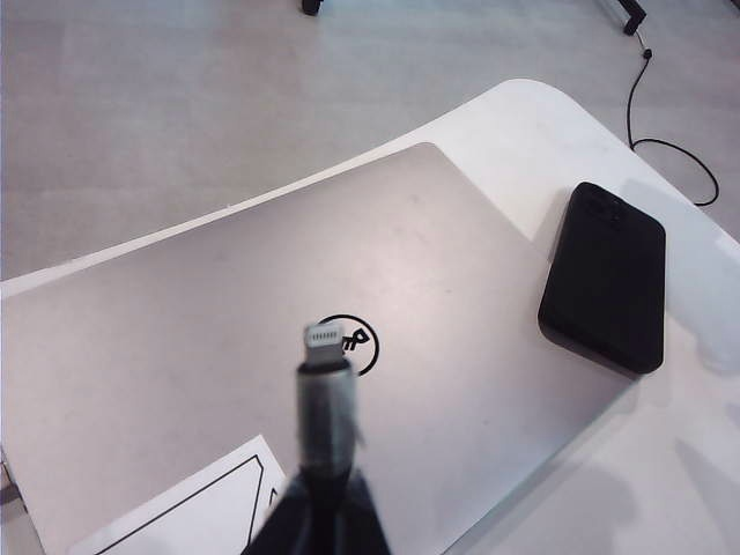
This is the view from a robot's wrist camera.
Input: The laptop is not as close as the phone to which side edge of the photo, right or left?
Output: right
Input: Is the gripper's right side, from the camera's view, the side facing the phone?
Output: yes
Input: To centre the laptop by extending the frame, which side should I extend, left or right?
Output: left
